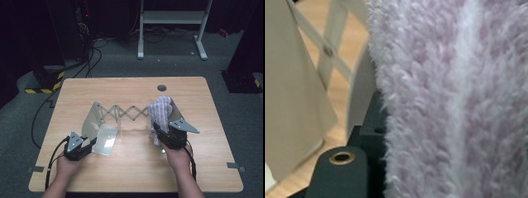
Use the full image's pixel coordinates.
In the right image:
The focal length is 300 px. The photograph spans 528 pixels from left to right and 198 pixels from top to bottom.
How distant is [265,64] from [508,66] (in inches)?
7.96

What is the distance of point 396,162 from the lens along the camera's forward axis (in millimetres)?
71

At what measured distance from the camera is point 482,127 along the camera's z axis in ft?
0.21

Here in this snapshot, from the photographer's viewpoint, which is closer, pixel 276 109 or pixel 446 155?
pixel 446 155

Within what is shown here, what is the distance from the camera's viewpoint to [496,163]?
6.4 cm

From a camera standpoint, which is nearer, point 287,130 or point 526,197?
point 526,197

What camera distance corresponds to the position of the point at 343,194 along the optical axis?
0.06 metres

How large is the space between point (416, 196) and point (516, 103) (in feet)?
0.10

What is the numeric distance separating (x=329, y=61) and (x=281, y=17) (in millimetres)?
50

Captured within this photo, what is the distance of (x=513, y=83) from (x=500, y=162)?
1.8 cm

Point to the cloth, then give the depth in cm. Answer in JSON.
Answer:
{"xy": [470, 85], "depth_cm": 6.4}

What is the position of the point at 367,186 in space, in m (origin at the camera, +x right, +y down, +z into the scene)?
(-0.006, 0.018, 0.064)

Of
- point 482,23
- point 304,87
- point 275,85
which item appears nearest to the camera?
point 482,23

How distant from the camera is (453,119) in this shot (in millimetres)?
65

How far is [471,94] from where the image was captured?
0.210 ft

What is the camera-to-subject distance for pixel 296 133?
0.887 ft

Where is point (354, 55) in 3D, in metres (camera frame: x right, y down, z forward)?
(-0.056, -0.059, 0.415)

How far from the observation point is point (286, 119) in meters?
0.26
